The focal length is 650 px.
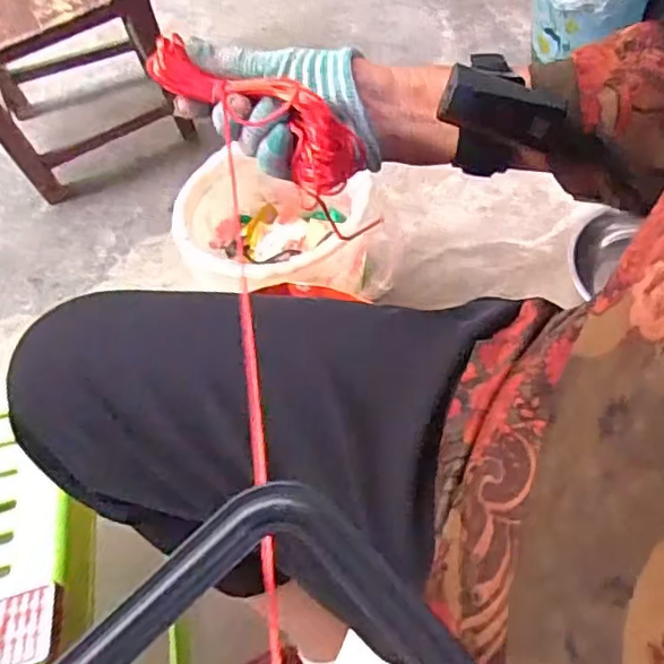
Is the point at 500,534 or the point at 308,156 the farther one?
the point at 308,156

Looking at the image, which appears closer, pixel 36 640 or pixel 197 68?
pixel 197 68

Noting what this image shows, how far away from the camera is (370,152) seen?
0.404 meters

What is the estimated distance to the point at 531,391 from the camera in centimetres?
27.3

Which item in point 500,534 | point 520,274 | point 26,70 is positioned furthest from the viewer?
point 26,70

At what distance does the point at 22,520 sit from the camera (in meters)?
0.590

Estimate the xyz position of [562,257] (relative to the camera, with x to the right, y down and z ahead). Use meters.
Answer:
(0.345, -0.111, 0.932)

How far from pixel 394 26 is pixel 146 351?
3.407 feet

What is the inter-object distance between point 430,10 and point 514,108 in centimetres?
104.5

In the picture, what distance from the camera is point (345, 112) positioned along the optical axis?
391mm

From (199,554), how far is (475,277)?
2.566ft

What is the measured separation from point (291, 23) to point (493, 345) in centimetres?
118.4

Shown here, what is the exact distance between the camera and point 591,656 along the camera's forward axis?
20.3 cm

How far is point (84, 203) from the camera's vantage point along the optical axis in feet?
3.744

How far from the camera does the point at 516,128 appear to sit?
35.3cm

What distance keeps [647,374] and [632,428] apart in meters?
0.016

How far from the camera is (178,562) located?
0.234m

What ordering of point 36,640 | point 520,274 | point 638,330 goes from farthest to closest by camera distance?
1. point 520,274
2. point 36,640
3. point 638,330

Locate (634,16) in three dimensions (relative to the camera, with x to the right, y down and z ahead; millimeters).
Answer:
(478, -499, 933)

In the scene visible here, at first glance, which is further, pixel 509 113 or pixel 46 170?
pixel 46 170

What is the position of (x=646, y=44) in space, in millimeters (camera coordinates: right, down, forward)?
(187, -171, 352)

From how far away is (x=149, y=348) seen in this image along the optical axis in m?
0.448

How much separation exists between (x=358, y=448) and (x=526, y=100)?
0.214 metres
